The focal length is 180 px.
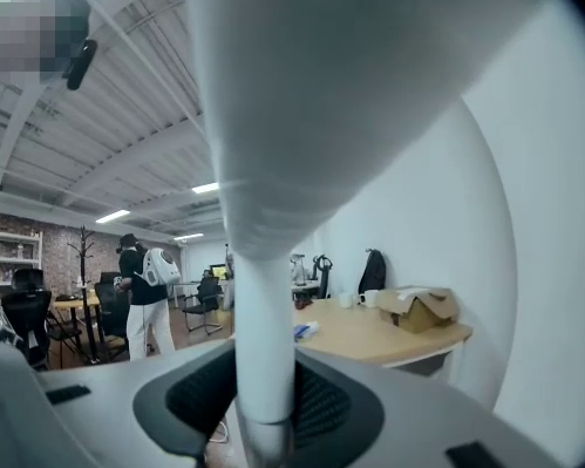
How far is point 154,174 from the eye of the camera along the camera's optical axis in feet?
8.929

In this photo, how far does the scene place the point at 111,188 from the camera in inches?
101.11

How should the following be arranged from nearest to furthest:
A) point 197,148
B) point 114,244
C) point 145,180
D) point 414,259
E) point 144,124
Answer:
point 414,259 → point 144,124 → point 197,148 → point 145,180 → point 114,244

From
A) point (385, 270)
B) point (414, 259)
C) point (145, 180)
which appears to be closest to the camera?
point (414, 259)

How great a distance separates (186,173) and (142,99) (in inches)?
71.18

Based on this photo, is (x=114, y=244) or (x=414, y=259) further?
(x=114, y=244)

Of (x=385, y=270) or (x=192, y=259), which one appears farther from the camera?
(x=192, y=259)

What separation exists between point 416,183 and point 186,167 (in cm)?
342.6

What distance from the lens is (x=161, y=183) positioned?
3092mm

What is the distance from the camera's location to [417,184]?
0.820 meters

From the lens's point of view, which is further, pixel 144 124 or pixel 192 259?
pixel 192 259

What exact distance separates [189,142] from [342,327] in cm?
248.4

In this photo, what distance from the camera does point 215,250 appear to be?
175.92 inches

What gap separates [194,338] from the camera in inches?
90.60

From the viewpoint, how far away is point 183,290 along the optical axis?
4.437 m

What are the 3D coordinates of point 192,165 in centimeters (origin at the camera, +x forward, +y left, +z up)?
(287.5, 180.8, 131.2)

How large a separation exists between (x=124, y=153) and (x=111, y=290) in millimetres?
2021

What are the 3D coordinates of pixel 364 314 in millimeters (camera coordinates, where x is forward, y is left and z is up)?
(927, -415, -445)

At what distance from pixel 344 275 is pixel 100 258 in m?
5.771

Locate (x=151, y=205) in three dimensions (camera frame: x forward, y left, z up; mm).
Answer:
(3603, 3507, 788)

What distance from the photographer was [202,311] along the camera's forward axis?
2436 mm

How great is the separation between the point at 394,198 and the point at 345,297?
70.7 cm

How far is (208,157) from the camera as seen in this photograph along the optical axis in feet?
9.069
